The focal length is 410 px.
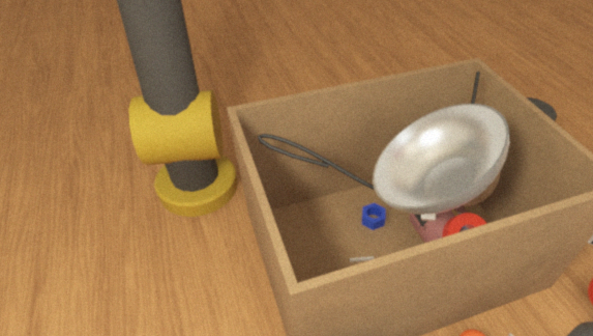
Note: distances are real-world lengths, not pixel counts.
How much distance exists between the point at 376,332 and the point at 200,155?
37.0cm

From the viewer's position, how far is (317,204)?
0.73 meters

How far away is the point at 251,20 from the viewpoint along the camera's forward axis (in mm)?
1272

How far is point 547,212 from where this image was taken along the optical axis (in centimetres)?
41.4

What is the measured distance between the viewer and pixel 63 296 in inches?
24.57

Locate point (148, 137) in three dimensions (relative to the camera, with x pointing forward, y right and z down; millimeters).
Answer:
(624, -214, -43)

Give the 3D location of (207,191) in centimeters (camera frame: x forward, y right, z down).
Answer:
(71.8, -15.1, 4.1)

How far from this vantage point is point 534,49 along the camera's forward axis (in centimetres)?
110.1

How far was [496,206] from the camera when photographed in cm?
66.1

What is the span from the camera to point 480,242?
40.9 centimetres

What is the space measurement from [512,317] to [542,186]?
0.19 meters

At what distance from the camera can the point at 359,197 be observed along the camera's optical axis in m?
0.73

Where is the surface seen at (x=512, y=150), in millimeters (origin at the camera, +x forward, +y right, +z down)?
(597, 325, -25)

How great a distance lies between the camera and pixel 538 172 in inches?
21.84
